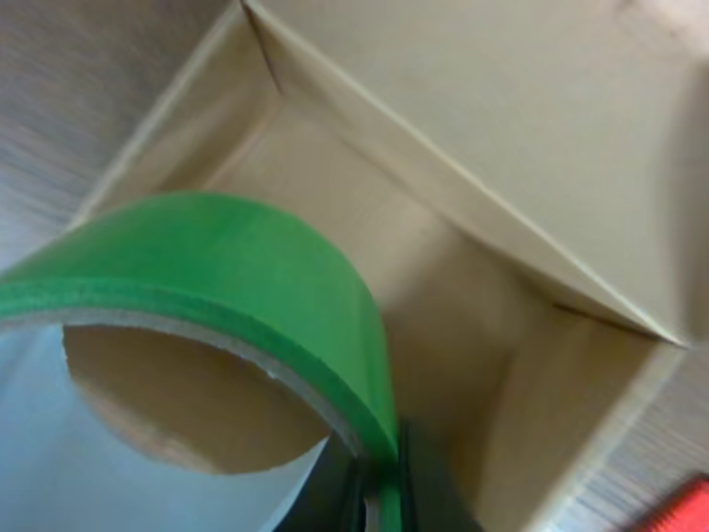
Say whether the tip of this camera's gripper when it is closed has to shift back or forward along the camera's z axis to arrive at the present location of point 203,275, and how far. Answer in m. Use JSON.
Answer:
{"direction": "back", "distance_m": 0.018}

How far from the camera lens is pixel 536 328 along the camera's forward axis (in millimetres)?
271

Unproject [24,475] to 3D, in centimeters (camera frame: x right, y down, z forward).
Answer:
(-7.4, 4.7, 11.2)

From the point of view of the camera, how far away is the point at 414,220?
26.7 cm

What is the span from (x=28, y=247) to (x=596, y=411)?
289 millimetres

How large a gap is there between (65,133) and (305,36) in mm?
162

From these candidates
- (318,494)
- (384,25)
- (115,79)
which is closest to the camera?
(318,494)

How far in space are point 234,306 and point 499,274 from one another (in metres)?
0.222

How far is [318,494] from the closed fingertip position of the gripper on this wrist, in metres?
0.033

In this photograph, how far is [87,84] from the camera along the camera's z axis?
0.258 metres

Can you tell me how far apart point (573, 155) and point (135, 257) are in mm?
174

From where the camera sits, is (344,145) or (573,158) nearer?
(573,158)

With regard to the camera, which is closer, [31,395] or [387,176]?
[31,395]

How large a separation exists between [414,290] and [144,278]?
0.210 meters

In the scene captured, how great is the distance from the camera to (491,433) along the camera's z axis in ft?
0.817

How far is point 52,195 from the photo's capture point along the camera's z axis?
10.31 inches

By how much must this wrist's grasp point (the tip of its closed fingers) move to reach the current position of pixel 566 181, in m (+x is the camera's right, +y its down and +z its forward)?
(0.080, -0.069, 0.092)

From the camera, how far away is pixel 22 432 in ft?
0.371

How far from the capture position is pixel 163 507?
127 millimetres

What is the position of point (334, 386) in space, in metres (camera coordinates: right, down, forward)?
(-0.003, 0.019, 0.077)

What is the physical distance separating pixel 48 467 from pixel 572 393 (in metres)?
0.194

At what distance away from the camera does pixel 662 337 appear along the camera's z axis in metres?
0.182

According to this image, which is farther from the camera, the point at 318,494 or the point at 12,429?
the point at 12,429

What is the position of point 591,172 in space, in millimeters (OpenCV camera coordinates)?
(98, -39, 192)

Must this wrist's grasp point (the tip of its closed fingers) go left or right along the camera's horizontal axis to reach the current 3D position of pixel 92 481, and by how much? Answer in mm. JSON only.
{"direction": "left", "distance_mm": 71}

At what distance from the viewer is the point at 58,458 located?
0.391 feet

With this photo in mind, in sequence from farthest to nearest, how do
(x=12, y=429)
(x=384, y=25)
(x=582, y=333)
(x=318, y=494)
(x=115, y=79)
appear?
(x=115, y=79), (x=582, y=333), (x=384, y=25), (x=12, y=429), (x=318, y=494)
